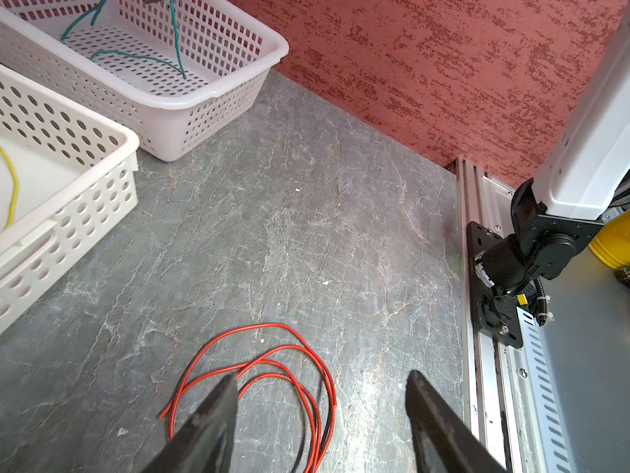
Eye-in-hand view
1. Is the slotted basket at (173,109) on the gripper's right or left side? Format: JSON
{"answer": "left"}
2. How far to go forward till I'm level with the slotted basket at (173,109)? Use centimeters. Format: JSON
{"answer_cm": 19.7}
